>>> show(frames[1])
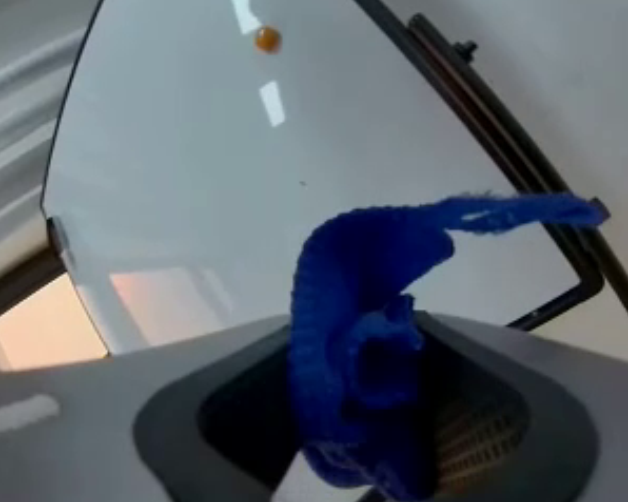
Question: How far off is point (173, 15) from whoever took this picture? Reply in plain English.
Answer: Point (173, 15) sits about 40.8 cm away.

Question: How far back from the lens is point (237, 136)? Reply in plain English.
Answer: That's 41.9 cm.

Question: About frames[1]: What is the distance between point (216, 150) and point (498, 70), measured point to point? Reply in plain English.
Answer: Close to 38.7 cm.

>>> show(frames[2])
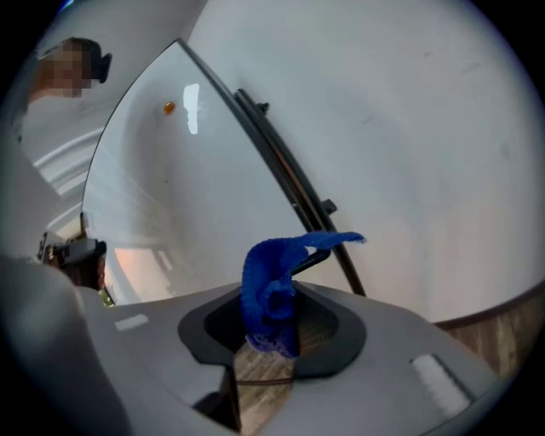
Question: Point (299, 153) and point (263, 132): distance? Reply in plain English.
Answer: That's roughly 6.7 cm.

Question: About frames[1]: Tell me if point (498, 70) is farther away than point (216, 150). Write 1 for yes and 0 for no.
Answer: 0

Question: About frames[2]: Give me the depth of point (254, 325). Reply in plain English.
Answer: I'd estimate 8.0 cm.

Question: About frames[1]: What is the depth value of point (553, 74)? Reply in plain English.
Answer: The camera is 20.5 cm from point (553, 74).

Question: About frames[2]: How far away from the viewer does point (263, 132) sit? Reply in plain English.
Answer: Depth: 18.4 cm.

